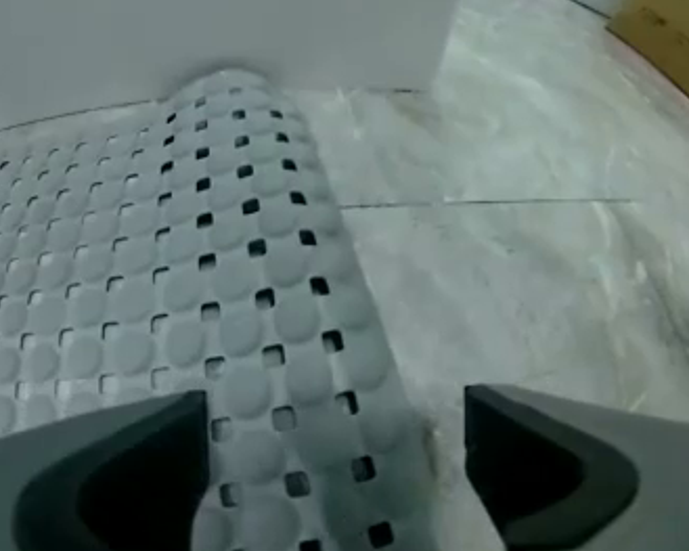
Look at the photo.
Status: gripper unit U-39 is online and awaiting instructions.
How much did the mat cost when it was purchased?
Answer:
The price of the mat cannot be determined from the photo.
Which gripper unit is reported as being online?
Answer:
Unit U-39.
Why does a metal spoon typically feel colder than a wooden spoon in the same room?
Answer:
Metal conducts heat away from the hand more quickly than wood does.
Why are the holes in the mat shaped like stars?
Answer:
They are roughly square, not star-shaped.
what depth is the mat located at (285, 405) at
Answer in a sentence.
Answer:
I'd estimate 0.129 metres.
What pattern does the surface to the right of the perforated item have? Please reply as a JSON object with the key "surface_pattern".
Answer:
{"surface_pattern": "marbled"}
